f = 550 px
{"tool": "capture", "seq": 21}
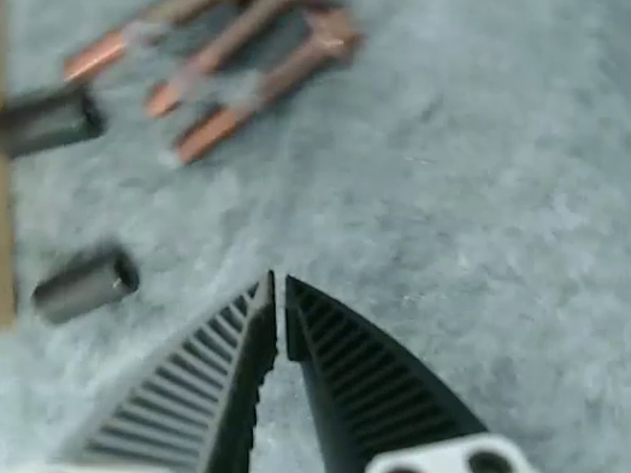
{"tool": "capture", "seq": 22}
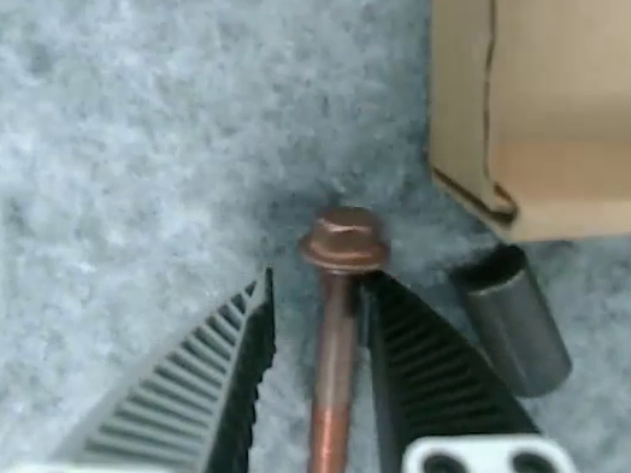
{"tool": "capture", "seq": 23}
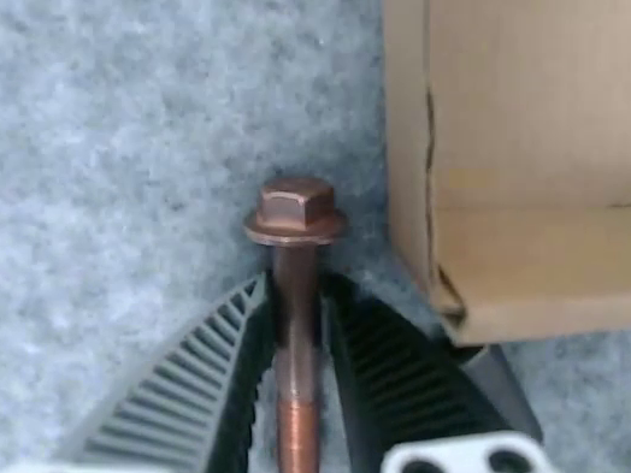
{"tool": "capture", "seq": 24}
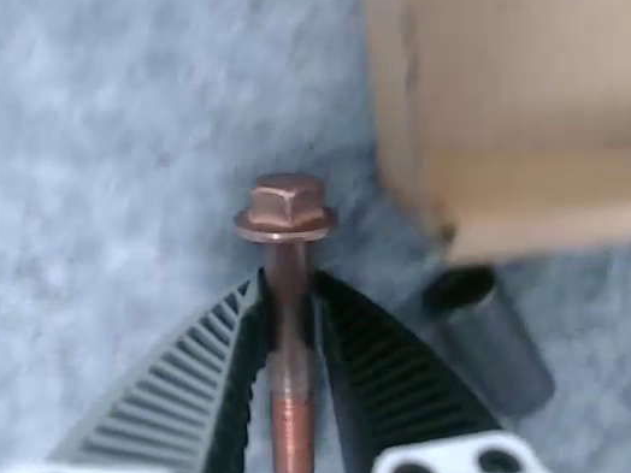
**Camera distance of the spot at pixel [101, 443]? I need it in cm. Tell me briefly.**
Maybe 8.1cm.

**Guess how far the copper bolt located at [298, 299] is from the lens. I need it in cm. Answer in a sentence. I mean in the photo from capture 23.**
The depth is 11.4cm.

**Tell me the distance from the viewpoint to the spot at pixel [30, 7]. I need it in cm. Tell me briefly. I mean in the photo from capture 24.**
Roughly 10.6cm from the viewpoint.

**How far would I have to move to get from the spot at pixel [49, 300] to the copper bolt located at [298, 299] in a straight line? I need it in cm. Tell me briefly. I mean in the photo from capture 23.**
5.5cm or so.

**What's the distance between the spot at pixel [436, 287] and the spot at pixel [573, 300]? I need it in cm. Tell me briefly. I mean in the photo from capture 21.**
Somewhere around 4.5cm.

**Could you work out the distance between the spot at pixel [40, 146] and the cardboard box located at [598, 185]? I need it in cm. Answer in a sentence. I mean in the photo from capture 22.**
I'd say 11.3cm.

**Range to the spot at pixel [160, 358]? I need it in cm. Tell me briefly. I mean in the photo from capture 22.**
9.7cm or so.

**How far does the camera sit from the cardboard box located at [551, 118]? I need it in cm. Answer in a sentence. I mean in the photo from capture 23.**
The cardboard box located at [551, 118] sits about 11.9cm away.

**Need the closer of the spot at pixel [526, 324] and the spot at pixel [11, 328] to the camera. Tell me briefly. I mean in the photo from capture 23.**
Looks like the spot at pixel [526, 324].

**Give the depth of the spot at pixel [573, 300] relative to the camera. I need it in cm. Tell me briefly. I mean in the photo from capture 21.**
Maybe 17.8cm.

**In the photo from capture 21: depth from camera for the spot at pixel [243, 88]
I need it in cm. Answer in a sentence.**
The depth is 18.0cm.

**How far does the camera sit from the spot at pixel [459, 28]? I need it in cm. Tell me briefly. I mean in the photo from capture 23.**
11.1cm from the camera.

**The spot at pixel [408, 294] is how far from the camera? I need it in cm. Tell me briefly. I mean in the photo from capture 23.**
12.8cm or so.

